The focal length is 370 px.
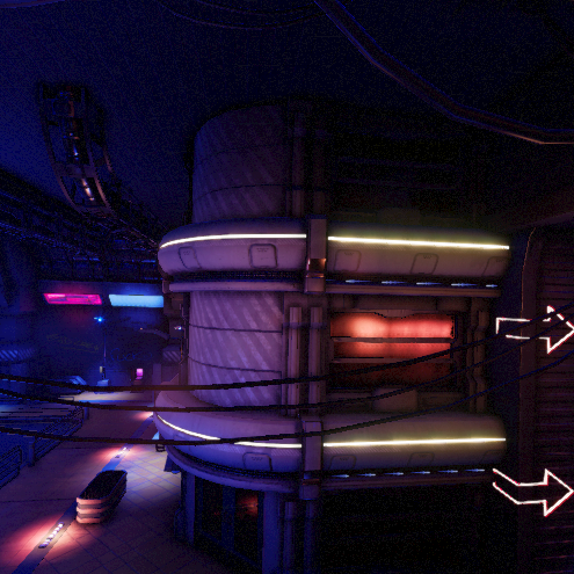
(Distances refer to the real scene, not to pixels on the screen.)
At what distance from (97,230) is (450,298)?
22768mm

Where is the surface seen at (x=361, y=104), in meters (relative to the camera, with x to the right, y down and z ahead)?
(1.97, -4.77, 9.93)

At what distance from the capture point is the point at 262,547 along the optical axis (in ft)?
30.3

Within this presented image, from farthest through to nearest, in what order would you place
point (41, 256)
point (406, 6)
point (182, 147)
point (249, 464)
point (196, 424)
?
point (41, 256) > point (182, 147) > point (196, 424) > point (249, 464) > point (406, 6)

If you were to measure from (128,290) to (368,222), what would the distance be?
25.2 metres

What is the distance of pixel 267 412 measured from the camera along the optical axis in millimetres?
9118

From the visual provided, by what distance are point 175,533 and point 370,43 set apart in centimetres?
1340

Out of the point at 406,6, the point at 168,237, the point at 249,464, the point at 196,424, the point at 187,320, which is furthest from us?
the point at 187,320

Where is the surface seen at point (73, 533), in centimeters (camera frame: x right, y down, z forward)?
(-671, 781, 1160)

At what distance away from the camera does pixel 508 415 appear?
28.5 ft

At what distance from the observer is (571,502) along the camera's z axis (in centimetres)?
860

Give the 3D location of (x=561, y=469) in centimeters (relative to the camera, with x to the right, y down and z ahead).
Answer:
(669, 444, 862)

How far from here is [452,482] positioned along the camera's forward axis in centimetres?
885

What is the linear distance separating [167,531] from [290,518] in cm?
543

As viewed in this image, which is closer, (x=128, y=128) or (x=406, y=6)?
(x=406, y=6)

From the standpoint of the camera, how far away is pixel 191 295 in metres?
11.3

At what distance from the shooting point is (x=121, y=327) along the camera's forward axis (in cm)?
3085

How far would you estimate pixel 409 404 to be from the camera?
30.7ft

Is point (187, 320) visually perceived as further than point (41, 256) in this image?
No

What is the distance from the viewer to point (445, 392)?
9.66m

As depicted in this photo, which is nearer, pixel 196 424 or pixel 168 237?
pixel 196 424

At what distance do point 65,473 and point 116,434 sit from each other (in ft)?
15.7

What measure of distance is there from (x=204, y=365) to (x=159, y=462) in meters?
9.76
